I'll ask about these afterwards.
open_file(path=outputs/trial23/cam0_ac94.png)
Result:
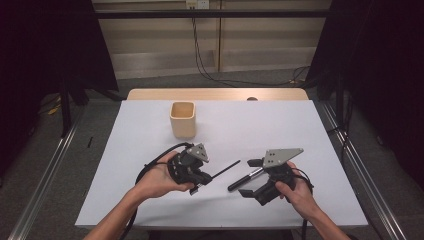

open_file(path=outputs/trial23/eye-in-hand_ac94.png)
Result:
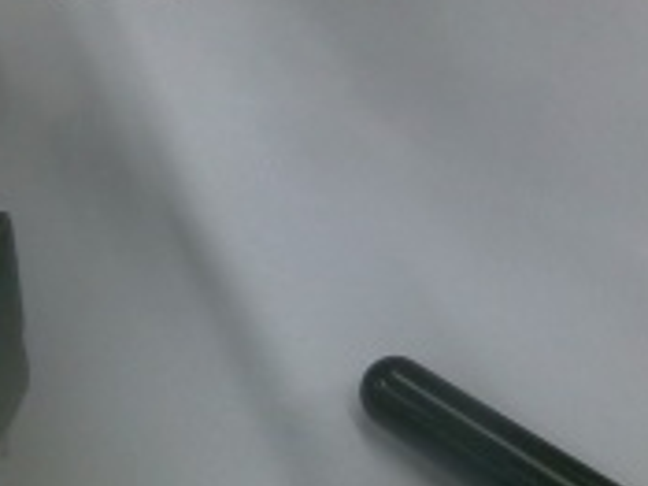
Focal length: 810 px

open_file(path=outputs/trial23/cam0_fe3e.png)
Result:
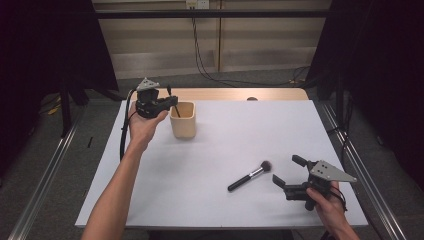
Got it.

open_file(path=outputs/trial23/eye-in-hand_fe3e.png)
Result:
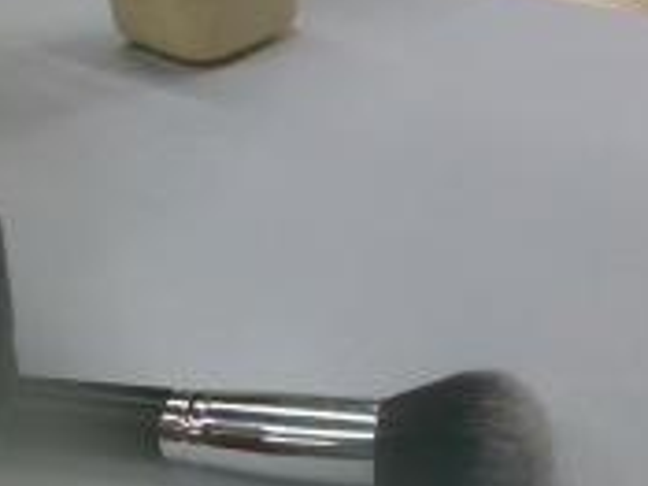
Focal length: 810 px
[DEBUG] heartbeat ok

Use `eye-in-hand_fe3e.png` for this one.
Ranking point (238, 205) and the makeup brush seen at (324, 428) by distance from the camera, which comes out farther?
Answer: Point (238, 205).
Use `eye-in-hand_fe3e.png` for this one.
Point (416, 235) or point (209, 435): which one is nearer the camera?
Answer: Point (209, 435).
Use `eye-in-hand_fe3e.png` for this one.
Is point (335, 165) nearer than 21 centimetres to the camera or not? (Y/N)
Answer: N.
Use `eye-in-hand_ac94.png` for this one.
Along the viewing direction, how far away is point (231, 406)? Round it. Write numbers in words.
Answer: Twenty centimetres.
